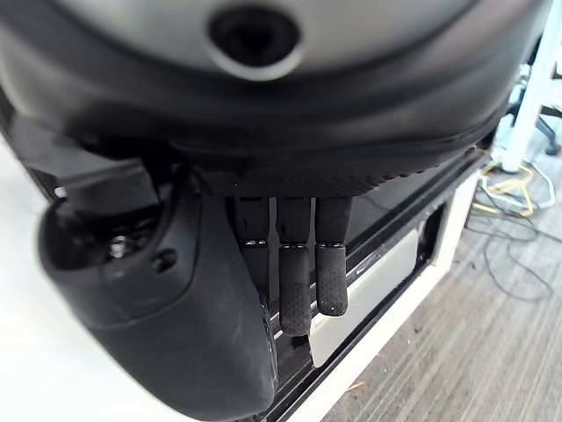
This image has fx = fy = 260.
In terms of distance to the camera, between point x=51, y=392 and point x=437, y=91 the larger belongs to point x=51, y=392.
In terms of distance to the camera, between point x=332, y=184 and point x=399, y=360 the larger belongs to point x=399, y=360.
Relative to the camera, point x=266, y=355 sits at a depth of 8.6 cm.
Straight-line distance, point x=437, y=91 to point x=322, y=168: 2.8 cm.
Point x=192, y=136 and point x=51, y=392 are 19.2 cm apart.
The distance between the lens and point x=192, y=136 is 5.3 cm.
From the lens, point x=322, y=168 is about 6.7 cm away.
